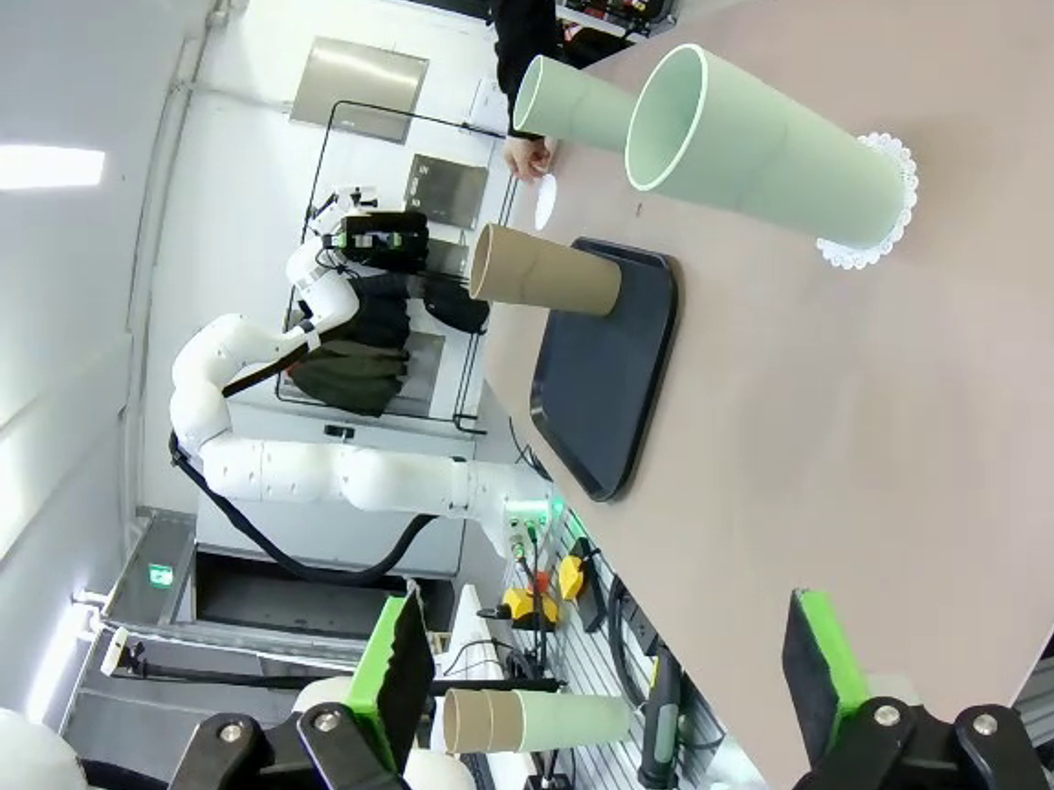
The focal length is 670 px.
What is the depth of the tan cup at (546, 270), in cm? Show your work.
Real span ~ 6.9 cm
Edges: (542, 304), (550, 242)
Span in the image = sqrt((550 - 542)**2 + (304 - 242)**2) = 63 px
Distance = focal length * real span / span in the image = 670 * 6.9 / 63 = 73.4 cm
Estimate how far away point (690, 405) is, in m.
0.58
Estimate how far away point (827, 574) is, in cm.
39.9
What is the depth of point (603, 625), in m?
0.99
